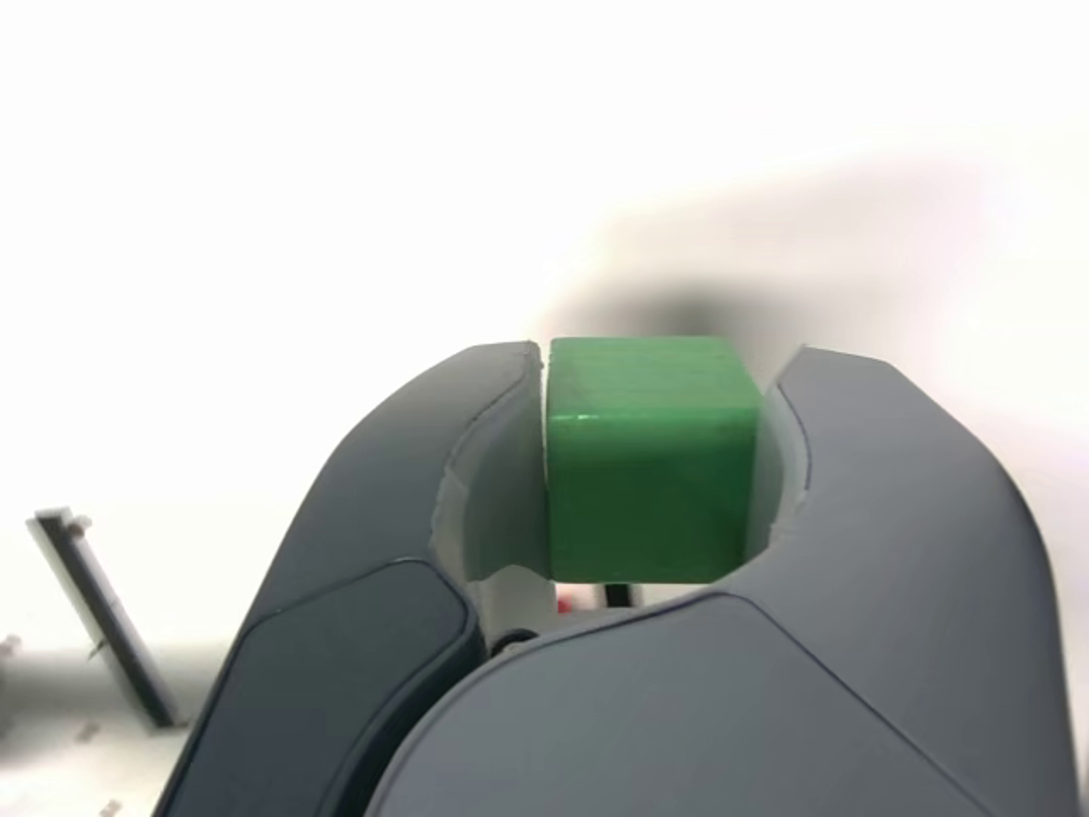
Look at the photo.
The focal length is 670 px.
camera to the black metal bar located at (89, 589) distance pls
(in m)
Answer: 0.34 m
